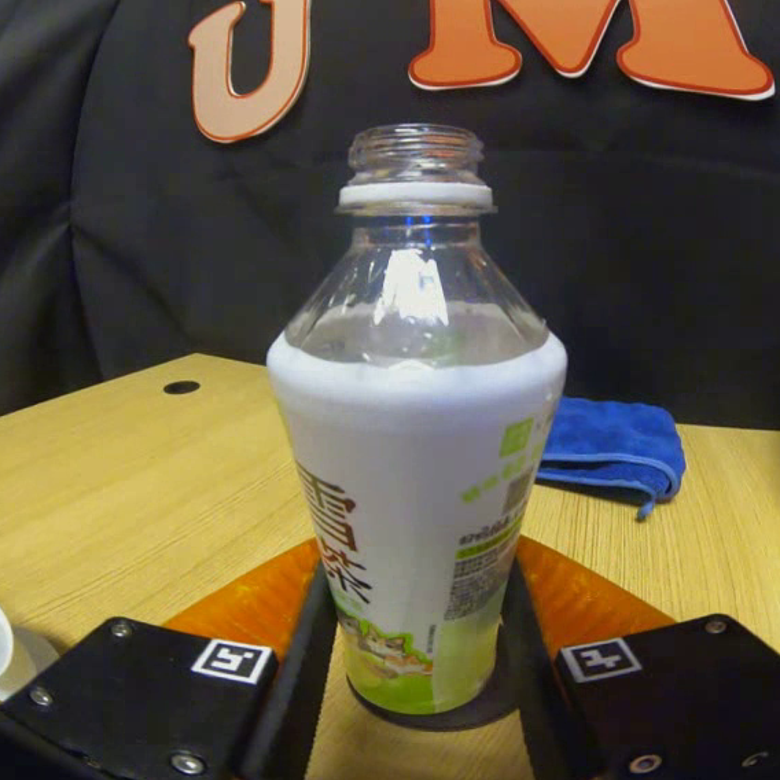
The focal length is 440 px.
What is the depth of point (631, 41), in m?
0.290
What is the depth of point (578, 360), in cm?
45.4
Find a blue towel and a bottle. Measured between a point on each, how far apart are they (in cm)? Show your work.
Blue towel: pixel (614, 449), depth ≈ 33.2 cm
Bottle: pixel (419, 360), depth ≈ 7.3 cm
Difference in the image plane ≈ 19.1 cm
Depth difference = 33.2 - 7.3 = 25.9 cm
Total distance = sqrt(difference in the image plane^2 + depth difference^2) = sqrt(19.1^2 + 25.9^2) = 32.2 cm
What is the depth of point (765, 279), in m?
0.351
